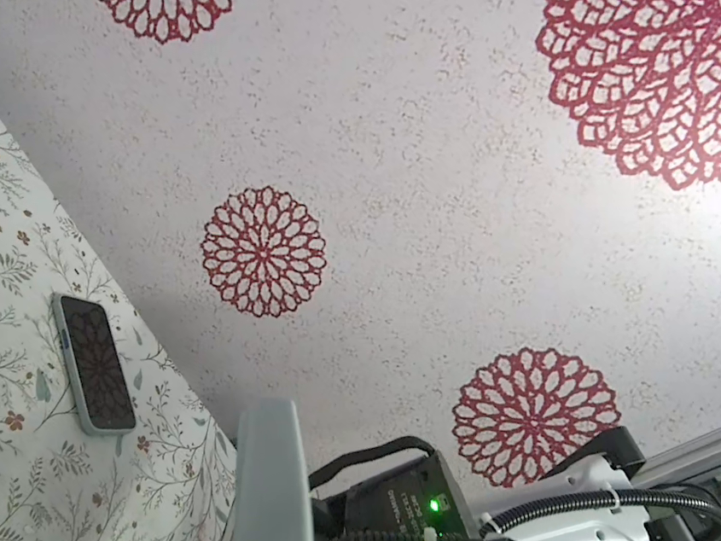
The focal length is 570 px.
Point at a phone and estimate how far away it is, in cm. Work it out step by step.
Pixel: (101, 392)
Edges: (79, 299), (111, 435)
Apparent size = √((111 - 79)² + (435 - 299)²) = 140 px
Real size ≈ 14.2 cm
Distance from the camera = focal length · real size / apparent size = 570 · 14.2 / 140 = 57.8 cm
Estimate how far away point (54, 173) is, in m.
0.785
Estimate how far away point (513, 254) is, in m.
0.714
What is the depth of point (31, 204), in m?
0.652
